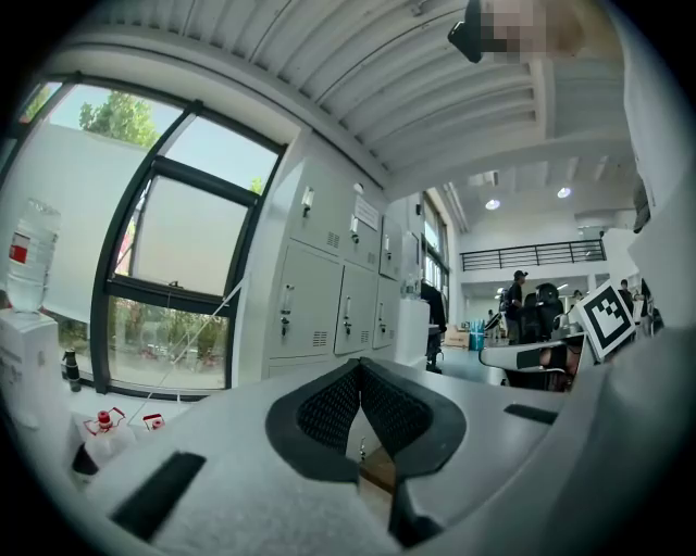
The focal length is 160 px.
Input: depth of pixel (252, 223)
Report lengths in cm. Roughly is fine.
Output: 108
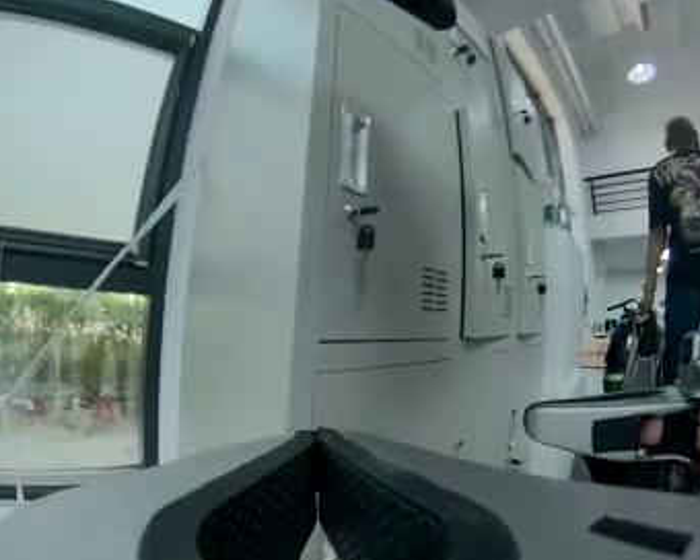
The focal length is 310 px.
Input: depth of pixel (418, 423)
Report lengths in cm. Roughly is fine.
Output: 41
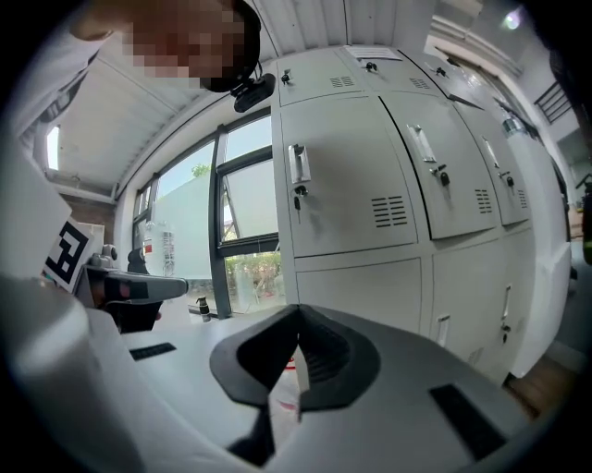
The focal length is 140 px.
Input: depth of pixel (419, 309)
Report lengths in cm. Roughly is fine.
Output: 21
